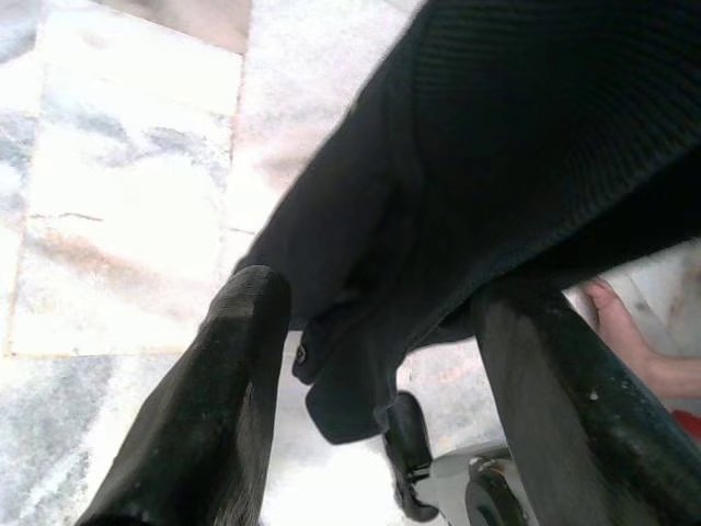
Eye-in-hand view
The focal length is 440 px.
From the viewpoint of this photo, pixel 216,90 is 0.709 m away.
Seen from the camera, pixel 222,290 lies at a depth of 0.090 m.
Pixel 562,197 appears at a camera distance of 0.068 m.
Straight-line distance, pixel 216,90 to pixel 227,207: 0.195 m.
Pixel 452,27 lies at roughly 0.069 m from the camera.
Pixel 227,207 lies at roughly 0.688 m from the camera.
